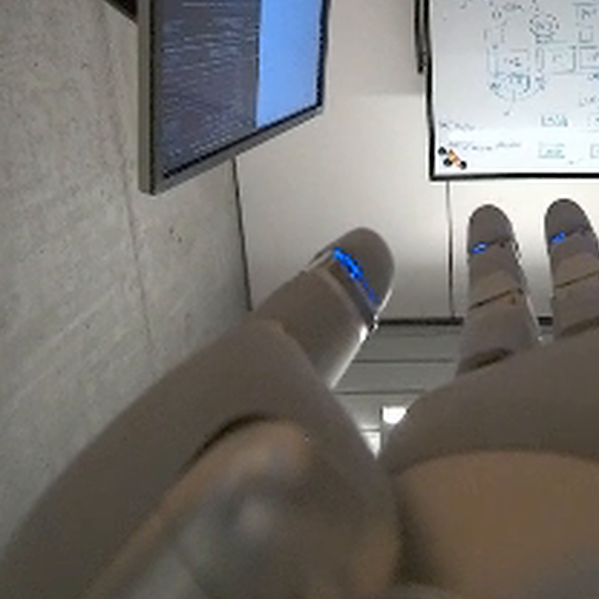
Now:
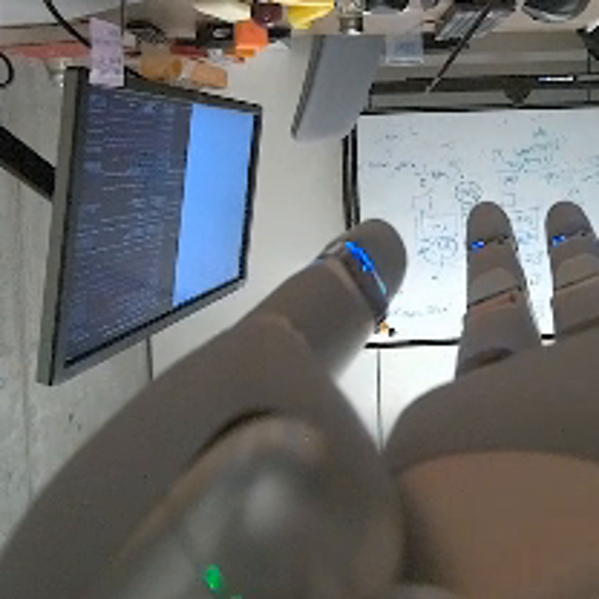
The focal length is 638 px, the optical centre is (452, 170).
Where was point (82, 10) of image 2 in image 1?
out of view
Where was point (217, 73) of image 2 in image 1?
out of view
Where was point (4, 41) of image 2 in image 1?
out of view
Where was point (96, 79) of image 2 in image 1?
out of view
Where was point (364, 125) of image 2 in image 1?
out of view
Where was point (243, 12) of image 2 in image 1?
out of view
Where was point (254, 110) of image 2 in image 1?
out of view
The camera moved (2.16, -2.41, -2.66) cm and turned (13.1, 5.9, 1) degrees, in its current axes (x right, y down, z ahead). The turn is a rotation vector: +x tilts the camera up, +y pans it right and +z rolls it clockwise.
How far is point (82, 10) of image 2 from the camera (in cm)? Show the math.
Match in image 1: out of view, so can't triangulate
Depth by eye ≈ 110.4 cm
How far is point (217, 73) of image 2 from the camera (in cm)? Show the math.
Match in image 1: out of view, so can't triangulate
Depth by eye ≈ 193.9 cm
